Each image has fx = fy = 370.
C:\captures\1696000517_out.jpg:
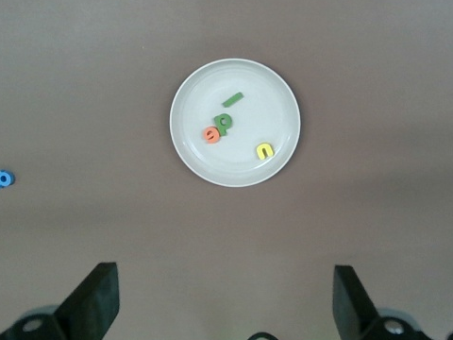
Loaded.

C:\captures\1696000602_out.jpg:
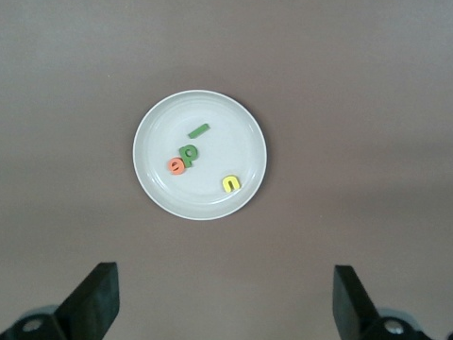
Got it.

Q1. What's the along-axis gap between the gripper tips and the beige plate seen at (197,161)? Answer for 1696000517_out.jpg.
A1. Ignoring sideways offset, the beige plate seen at (197,161) is ahead of the fingertips along the gripper's axis by 42 cm.

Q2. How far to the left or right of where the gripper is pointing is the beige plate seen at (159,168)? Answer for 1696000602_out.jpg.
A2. The arm's lateral step to align the jaws with the beige plate seen at (159,168) is 13 cm to the left.

